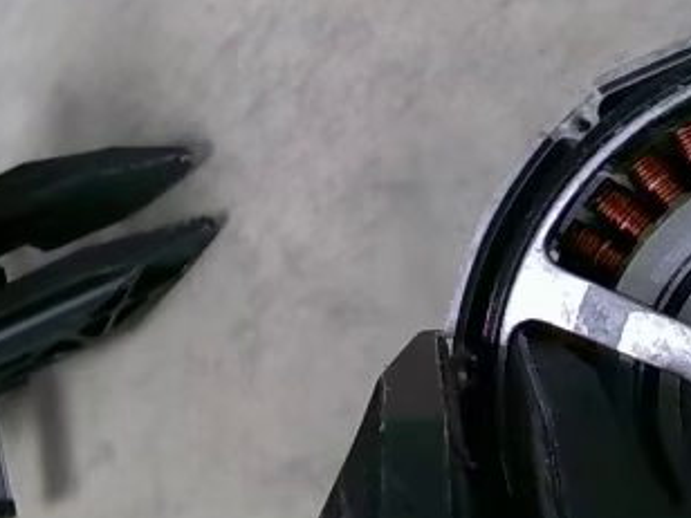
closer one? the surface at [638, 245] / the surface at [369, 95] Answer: The surface at [638, 245], I think.
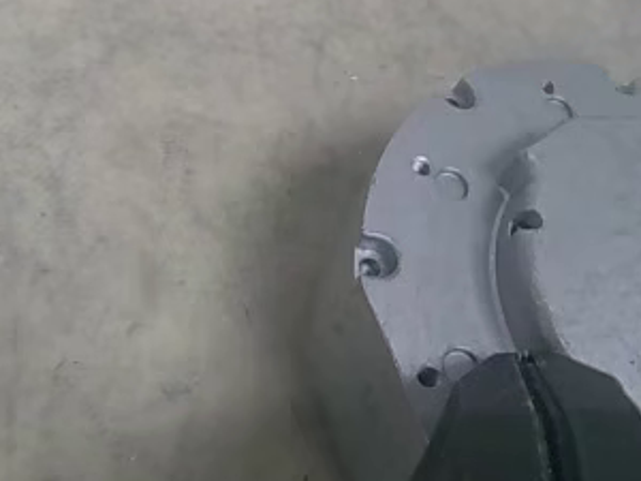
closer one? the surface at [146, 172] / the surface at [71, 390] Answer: The surface at [71, 390], I think.
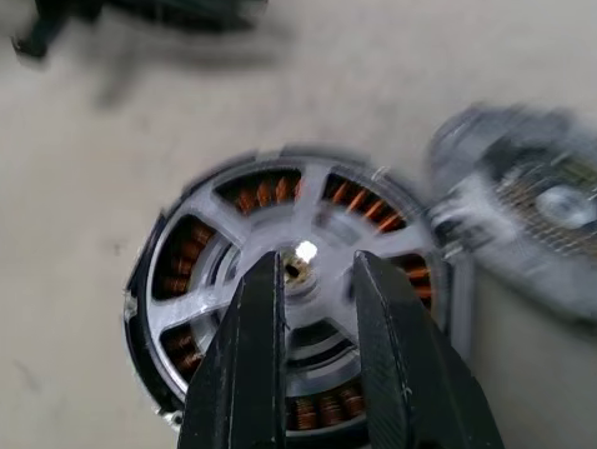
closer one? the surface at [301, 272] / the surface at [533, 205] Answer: The surface at [301, 272], I think.
